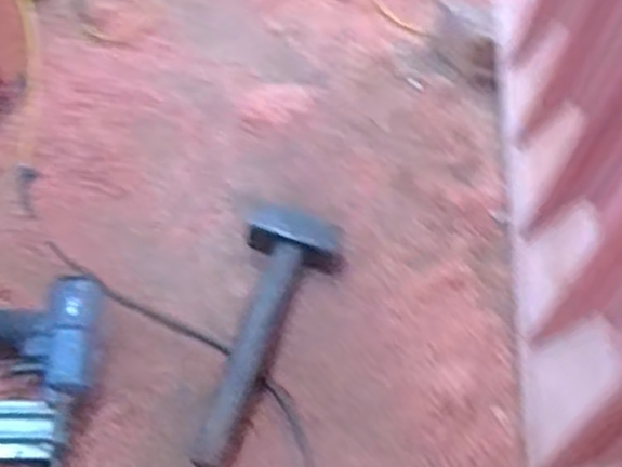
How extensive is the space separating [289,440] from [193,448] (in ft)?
0.336

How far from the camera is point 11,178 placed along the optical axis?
3.348ft

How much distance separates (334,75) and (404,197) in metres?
0.258

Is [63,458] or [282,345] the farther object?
[282,345]

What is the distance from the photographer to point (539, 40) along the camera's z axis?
3.234 ft

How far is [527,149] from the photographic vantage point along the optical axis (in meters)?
0.949

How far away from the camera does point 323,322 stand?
92.7 cm

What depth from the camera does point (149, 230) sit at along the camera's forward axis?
0.985m

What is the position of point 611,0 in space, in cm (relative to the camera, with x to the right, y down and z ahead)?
(29.6, -22.9, 81.4)

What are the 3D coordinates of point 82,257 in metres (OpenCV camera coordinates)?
(-0.274, 0.030, 0.949)

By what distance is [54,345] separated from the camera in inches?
32.25

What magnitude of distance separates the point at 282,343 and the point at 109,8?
25.77 inches

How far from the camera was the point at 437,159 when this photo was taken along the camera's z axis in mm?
1117

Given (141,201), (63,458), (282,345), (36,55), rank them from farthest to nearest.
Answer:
(36,55) → (141,201) → (282,345) → (63,458)

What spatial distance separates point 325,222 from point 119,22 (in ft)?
1.594

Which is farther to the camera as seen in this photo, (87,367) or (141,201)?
(141,201)

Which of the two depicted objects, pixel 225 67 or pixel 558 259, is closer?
pixel 558 259

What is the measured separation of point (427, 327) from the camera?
0.933m

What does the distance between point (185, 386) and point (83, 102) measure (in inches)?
18.40

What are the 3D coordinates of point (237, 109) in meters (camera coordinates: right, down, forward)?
(-0.105, -0.174, 1.139)

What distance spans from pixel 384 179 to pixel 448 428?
14.76 inches

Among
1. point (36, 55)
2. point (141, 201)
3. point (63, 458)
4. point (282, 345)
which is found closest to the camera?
point (63, 458)

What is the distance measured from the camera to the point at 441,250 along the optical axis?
1.012 metres
